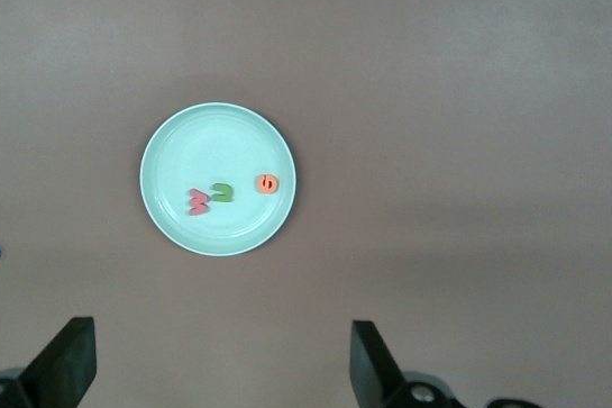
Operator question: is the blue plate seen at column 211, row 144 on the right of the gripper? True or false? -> False.
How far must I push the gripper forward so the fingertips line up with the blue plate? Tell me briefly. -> 16.1 in along the approach axis.
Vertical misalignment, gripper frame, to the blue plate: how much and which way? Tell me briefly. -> Just 1.9 in up.
